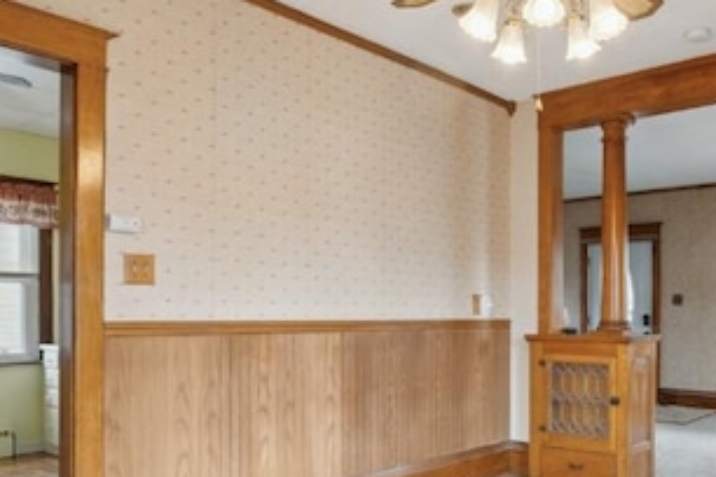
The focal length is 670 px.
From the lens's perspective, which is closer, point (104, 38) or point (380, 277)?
point (104, 38)

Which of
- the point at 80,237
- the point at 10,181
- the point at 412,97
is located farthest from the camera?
the point at 10,181

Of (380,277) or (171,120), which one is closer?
(171,120)

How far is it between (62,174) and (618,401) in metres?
3.11

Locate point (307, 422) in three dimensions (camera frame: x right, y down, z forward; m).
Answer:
(-0.24, 0.97, 3.57)

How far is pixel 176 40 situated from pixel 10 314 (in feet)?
12.6

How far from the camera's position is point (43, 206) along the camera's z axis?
6.04 metres

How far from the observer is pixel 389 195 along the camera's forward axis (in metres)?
4.14

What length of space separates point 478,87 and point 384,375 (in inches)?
82.0

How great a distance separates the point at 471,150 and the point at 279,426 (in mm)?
2287

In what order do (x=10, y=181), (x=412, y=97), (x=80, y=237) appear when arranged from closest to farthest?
(x=80, y=237)
(x=412, y=97)
(x=10, y=181)

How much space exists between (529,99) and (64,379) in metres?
3.39

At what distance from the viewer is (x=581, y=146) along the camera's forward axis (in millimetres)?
6080

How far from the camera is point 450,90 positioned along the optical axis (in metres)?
4.54

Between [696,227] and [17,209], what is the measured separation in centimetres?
675

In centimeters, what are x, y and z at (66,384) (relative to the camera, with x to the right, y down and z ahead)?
(-110, 59, 292)

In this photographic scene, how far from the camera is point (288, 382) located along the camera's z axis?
3520 millimetres

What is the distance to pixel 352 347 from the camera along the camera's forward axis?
12.5 feet

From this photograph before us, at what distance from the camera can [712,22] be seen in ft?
10.9

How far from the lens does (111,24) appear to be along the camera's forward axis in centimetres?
315

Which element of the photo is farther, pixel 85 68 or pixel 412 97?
pixel 412 97

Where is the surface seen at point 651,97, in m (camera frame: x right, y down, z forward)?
(1.83, -0.89, 4.02)

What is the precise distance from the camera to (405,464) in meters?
3.98
